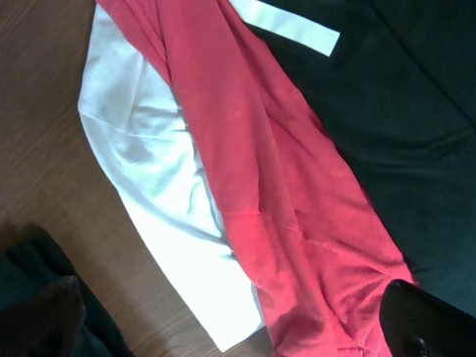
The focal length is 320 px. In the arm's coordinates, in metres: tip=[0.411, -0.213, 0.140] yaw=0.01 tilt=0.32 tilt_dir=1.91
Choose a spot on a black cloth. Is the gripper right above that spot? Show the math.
Black cloth: pixel (426, 92)
Where the gripper would land: (251, 205)
Gap right in the picture ≈ 0.107 m
Gap up in the picture ≈ 0.075 m
Picture right, in the arm's axes = (cos(yaw), sin(yaw)) = (cos(0.01), sin(0.01)) = (1.000, 0.010)
Picture up, in the arm's axes = (-sin(yaw), cos(yaw)) = (-0.010, 1.000)
Move = gap right × picture right + gap up × picture up = 0.107 × (1.000, 0.010) + 0.075 × (-0.010, 1.000) = (0.106, 0.076) m
Goal = tip + move = (0.411, -0.213) + (0.106, 0.076) = (0.517, -0.137) m
Length of the move = √(0.106² + 0.076²) = 0.130 m
Lined up (within 0.02 m)? 0.130 ≥ 0.02, so no
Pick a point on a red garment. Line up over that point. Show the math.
Red garment: pixel (318, 256)
Where the gripper would land: (251, 205)
Gap right in the picture ≈ 0.048 m
Gap up in the picture ≈ -0.035 m
Picture right, in the arm's axes = (cos(yaw), sin(yaw)) = (cos(0.01), sin(0.01)) = (1.000, 0.010)
Picture up, in the arm's axes = (-sin(yaw), cos(yaw)) = (-0.010, 1.000)
Move = gap right × picture right + gap up × picture up = 0.048 × (1.000, 0.010) + (-0.035) × (-0.010, 1.000) = (0.048, -0.035) m
Goal = tip + move = (0.411, -0.213) + (0.048, -0.035) = (0.459, -0.248) m
Length of the move = √(0.048² + (-0.035)²) = 0.059 m
Lined up before moving (within 0.02 m)? 0.059 ≥ 0.02, so no
